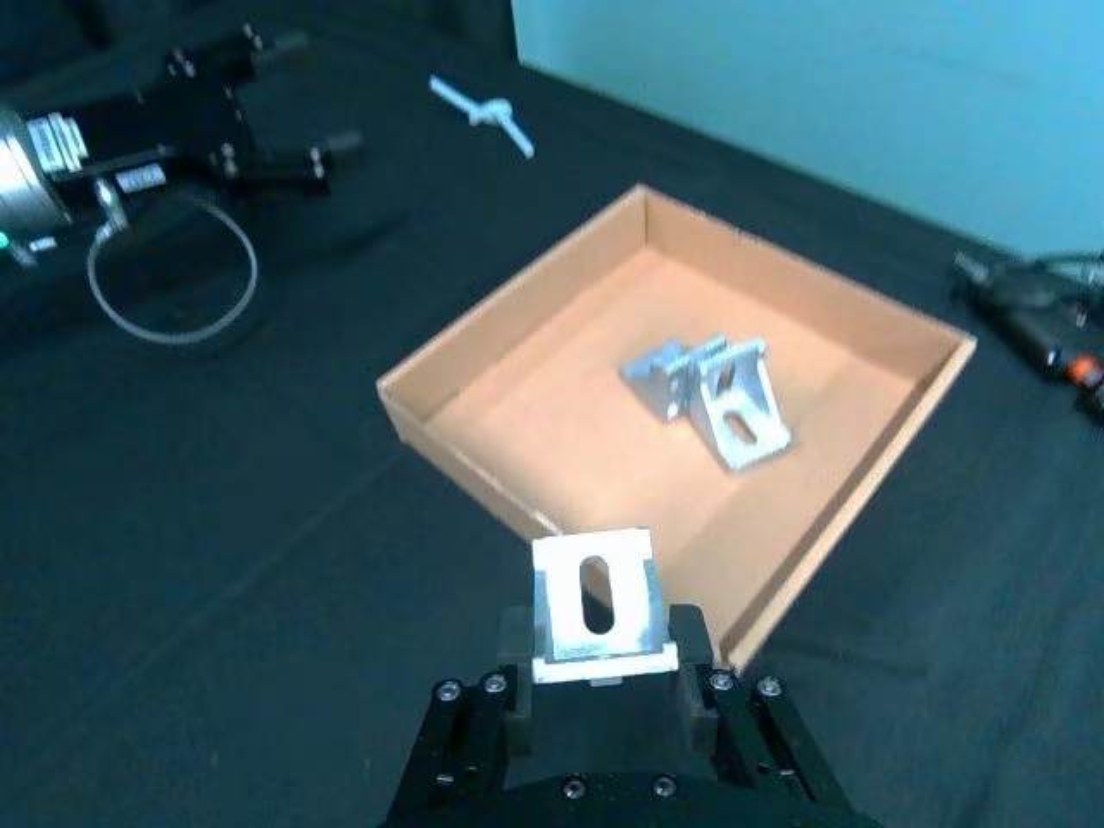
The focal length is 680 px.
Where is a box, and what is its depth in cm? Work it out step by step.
Pixel: (514, 404)
Endpoints: (520, 274), (855, 515)
Size in the image = sqrt((855 - 520)**2 + (515 - 274)**2) = 413 px
Real size ~ 20.1 cm
Depth = focal length * real size / size in the image = 680 * 20.1 / 413 = 33.1 cm
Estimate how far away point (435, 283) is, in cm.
42.4
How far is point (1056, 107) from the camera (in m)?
0.595
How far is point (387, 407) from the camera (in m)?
0.329
